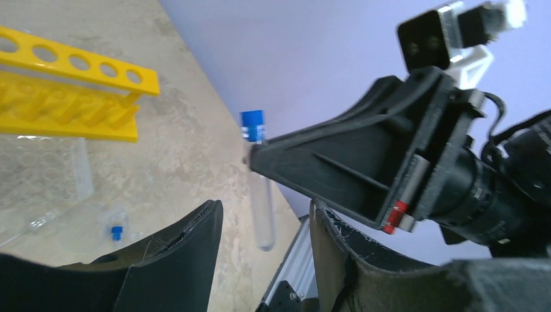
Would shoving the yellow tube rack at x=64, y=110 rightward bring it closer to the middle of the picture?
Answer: yes
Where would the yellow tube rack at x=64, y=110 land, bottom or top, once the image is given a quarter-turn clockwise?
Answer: top
